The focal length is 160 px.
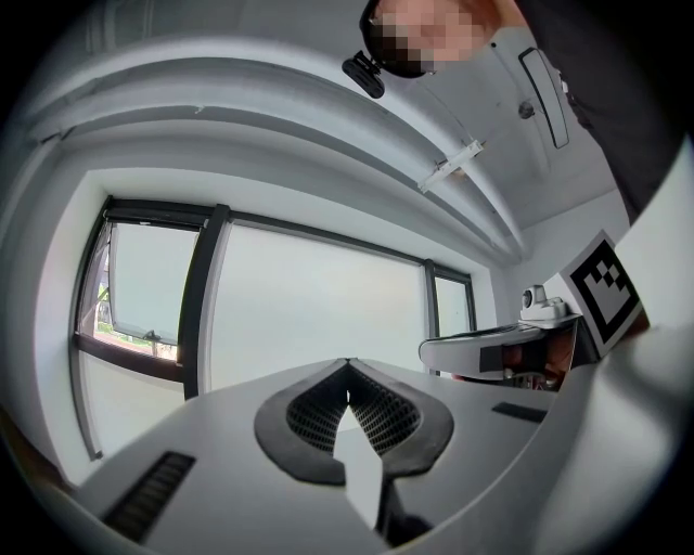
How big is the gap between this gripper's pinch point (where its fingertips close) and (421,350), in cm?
7.0

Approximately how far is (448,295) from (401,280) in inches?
25.81

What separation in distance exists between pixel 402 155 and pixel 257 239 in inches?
35.55

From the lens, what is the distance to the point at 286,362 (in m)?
0.800

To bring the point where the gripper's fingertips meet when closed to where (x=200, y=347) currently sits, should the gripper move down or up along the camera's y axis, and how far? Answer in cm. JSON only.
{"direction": "down", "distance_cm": 25.5}

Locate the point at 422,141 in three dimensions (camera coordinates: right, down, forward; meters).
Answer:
(0.389, -0.711, 0.652)

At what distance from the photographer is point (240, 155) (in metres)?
0.572

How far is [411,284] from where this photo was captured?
1.373 m

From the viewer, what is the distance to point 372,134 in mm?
578

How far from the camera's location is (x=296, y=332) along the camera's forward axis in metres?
0.865

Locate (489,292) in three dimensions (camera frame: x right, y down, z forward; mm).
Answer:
(1661, 152, 1551)

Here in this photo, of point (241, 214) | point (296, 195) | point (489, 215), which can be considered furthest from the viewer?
point (489, 215)

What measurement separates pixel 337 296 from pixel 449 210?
1061 mm

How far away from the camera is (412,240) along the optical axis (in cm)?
109.4

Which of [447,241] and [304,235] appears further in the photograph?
[447,241]

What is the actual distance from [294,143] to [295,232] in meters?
0.492

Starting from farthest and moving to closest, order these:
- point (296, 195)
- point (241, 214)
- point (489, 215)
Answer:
point (489, 215) > point (241, 214) > point (296, 195)

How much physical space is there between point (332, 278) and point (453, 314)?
54.03 inches

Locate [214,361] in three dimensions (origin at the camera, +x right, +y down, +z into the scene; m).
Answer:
(-0.659, 0.411, 0.632)

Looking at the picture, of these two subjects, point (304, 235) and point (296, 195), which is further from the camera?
point (304, 235)

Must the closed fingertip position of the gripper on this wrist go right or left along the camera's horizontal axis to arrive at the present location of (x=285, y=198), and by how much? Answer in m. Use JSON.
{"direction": "left", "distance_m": 0.306}

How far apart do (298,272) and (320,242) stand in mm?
257

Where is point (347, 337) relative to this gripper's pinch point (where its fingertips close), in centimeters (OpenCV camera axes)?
(-0.3, 31.6, 88.6)

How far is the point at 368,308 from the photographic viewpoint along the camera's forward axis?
1.115 meters

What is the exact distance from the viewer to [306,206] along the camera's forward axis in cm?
78.7

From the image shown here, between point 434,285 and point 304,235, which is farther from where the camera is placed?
point 434,285

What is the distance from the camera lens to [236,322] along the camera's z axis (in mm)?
733
